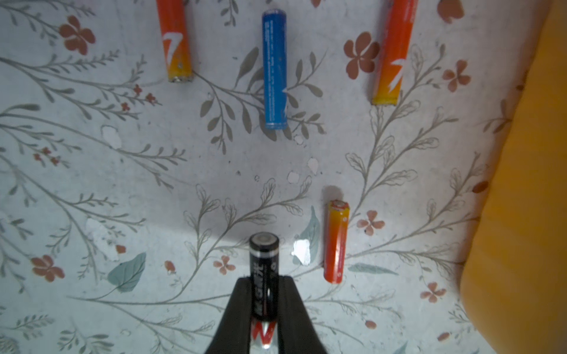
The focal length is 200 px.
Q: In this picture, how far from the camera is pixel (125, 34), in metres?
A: 0.091 metres.
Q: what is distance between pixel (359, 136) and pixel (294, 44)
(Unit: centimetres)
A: 5.2 centimetres.
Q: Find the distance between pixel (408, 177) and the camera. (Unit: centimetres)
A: 10.6 centimetres.
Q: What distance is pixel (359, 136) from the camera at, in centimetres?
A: 10.0 centimetres.
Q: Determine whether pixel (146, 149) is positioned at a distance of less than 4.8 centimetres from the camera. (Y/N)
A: N.
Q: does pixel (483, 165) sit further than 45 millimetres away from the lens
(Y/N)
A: Y.
